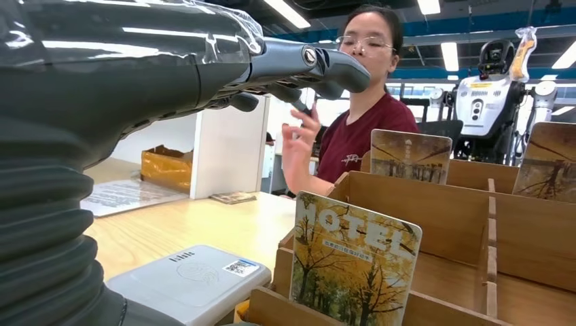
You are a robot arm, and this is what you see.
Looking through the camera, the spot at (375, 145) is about 7.0 in away.
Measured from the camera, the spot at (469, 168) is 6.8 in away.
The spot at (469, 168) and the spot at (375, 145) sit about 2.2 in from each other.
